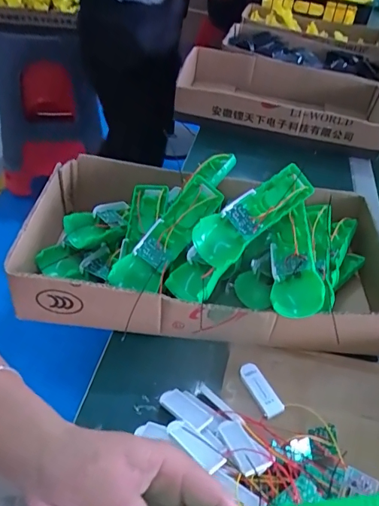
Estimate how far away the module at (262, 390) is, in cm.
43.0
